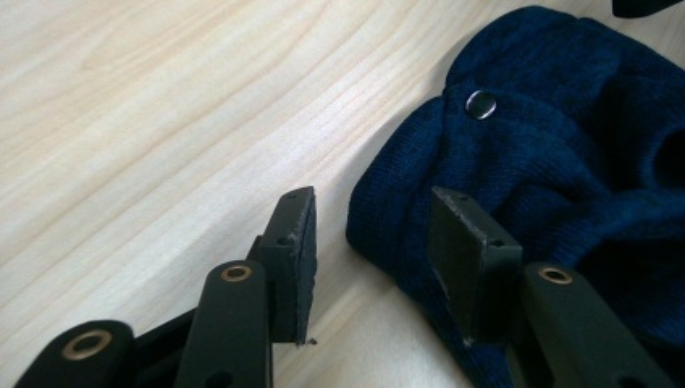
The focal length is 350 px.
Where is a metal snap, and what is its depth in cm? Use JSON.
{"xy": [483, 105], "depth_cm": 14.7}
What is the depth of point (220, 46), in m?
0.16
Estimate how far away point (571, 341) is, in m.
0.05
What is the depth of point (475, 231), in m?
0.07
